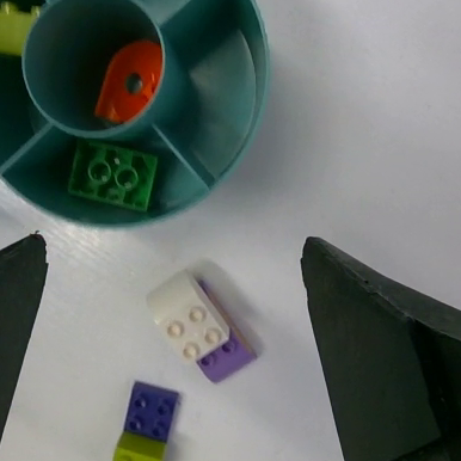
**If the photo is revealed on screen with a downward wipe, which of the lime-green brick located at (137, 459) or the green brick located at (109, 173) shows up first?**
The green brick.

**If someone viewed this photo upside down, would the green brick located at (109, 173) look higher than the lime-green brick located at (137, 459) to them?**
No.

